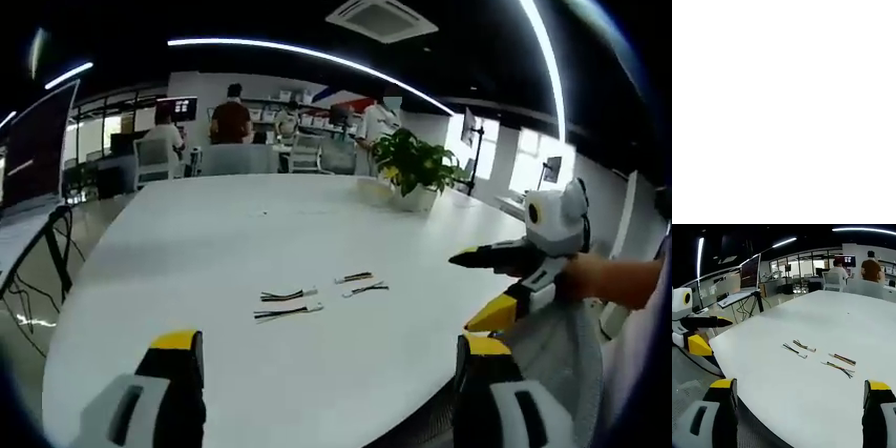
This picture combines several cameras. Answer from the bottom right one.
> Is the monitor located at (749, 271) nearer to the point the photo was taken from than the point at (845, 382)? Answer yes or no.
no
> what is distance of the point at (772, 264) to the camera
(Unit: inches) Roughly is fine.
222 in
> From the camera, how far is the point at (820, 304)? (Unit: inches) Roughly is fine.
27 in
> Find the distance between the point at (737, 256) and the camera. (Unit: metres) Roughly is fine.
4.26 m
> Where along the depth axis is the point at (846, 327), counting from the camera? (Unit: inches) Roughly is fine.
15 in
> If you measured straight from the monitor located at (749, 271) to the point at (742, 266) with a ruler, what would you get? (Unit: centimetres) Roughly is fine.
20 cm
